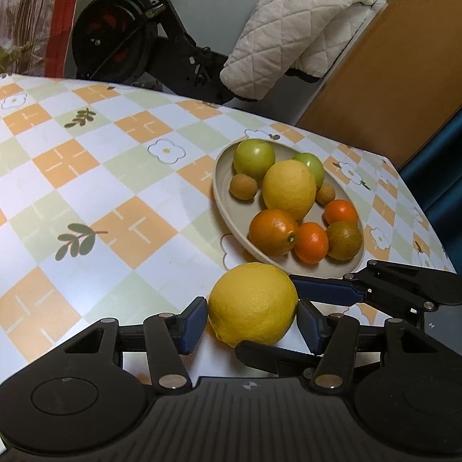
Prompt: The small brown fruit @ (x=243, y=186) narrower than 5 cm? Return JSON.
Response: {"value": true}

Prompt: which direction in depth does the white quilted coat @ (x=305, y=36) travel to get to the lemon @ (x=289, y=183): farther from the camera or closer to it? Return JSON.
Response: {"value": "closer"}

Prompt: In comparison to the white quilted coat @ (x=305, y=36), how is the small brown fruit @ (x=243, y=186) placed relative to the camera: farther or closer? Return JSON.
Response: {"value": "closer"}

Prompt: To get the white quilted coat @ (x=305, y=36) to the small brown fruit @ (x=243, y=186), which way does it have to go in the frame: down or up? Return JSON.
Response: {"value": "down"}

